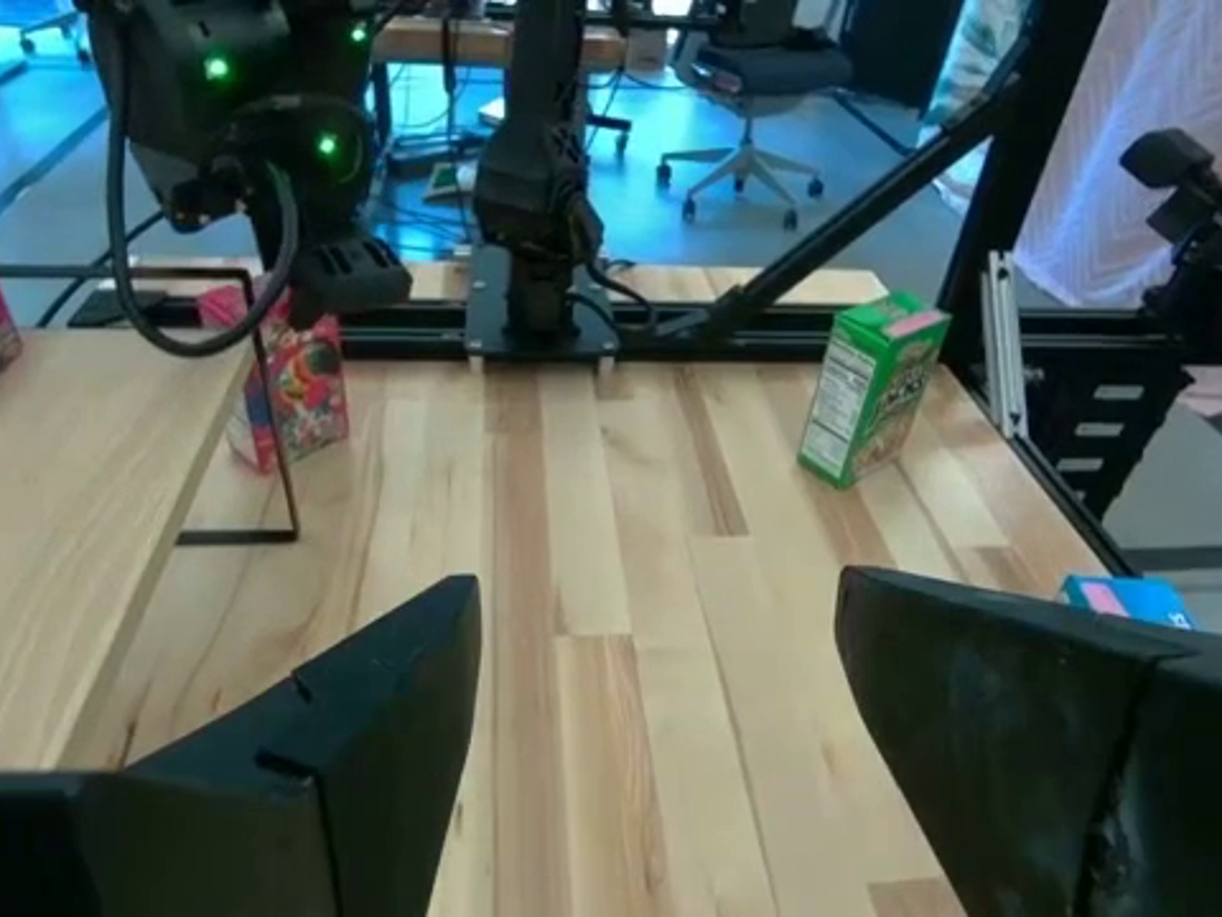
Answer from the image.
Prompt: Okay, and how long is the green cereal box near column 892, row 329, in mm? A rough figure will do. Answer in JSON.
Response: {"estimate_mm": 136}

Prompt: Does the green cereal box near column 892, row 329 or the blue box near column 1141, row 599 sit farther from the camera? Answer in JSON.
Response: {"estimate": "green cereal box"}

